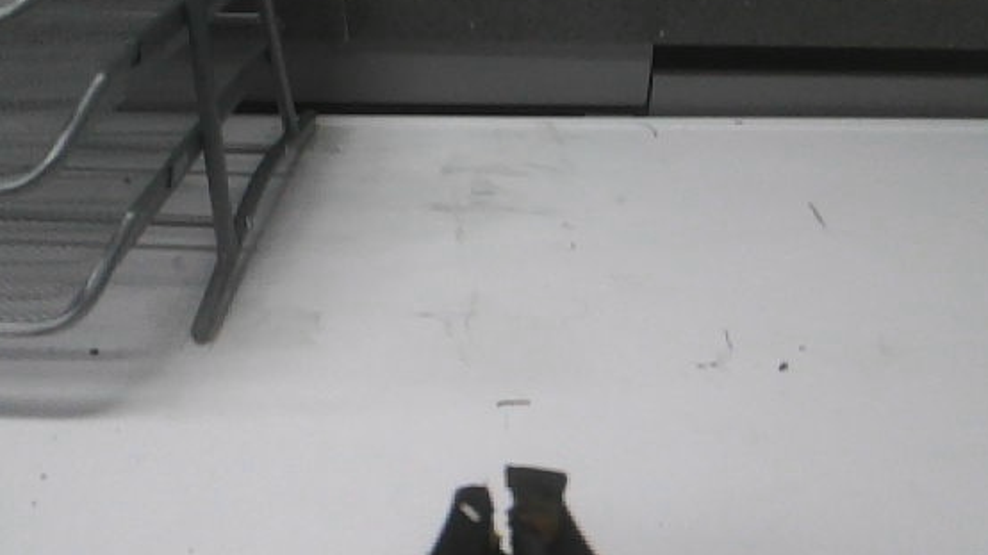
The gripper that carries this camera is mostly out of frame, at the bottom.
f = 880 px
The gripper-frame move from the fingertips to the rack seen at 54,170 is 17 centimetres left, 0 centimetres up and 23 centimetres forward.
